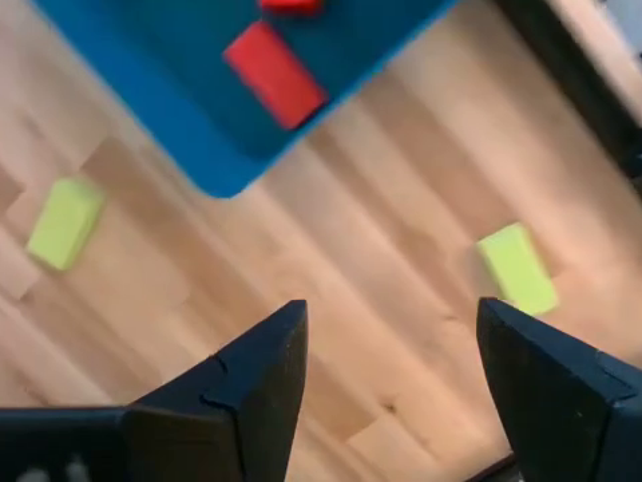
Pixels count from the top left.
Which direction, right or left, gets the red block at (260, 58) over to the oblong yellow-green block at (506, 248)? Answer in JSON.
=> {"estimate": "right"}
Is the oblong yellow-green block at (506, 248) too wide for the fingers, given they open to 0.01 meters? Answer in JSON.
=> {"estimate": true}
which way does the red block at (260, 58) move in the image to get to the oblong yellow-green block at (506, 248), up or down? Answer in JSON.
=> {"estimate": "down"}
